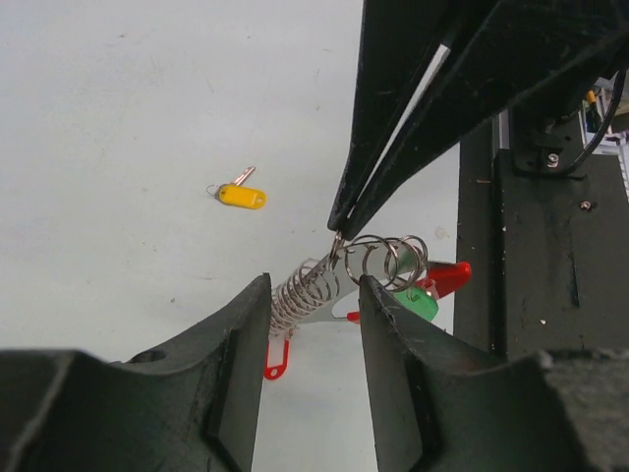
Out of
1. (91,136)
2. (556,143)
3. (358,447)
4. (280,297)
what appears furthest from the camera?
(91,136)

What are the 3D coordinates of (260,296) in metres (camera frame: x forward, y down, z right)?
(0.123, 0.018, -0.018)

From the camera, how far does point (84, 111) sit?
0.466m

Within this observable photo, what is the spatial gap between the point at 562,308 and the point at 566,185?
0.434 ft

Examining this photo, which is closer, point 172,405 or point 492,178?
point 172,405

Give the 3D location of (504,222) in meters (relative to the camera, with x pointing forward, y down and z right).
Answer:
(0.369, -0.016, 0.180)

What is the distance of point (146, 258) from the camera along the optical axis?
1.212ft

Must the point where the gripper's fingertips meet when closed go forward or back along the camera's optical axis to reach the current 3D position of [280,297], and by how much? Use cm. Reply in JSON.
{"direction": "forward", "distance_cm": 7.6}

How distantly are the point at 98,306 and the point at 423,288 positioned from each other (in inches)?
12.31

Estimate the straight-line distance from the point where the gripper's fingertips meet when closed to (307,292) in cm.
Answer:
5.0

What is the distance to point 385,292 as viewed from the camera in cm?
12.4

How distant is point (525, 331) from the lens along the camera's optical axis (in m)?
0.319

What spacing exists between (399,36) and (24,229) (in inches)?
17.41

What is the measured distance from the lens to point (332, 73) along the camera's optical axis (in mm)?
477

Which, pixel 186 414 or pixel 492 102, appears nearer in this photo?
pixel 186 414

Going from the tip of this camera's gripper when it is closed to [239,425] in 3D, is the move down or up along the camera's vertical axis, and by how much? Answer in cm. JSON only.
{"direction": "down", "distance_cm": 2.7}

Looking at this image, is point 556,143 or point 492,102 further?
point 556,143

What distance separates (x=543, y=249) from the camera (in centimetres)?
35.3

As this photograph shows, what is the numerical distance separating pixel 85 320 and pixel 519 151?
0.453 meters

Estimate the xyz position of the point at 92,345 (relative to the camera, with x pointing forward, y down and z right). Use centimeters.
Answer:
(33.3, 9.3, -19.7)

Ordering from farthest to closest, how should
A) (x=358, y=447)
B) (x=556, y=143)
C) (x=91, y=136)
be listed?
(x=91, y=136), (x=556, y=143), (x=358, y=447)

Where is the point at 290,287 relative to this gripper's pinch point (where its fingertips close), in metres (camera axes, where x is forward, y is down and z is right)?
(0.062, 0.009, -0.013)

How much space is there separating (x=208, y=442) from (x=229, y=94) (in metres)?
0.461

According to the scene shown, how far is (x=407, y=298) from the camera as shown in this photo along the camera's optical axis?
0.512 ft

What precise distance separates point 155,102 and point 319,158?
0.222m

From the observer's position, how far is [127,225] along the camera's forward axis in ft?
1.271

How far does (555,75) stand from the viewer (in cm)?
8.0
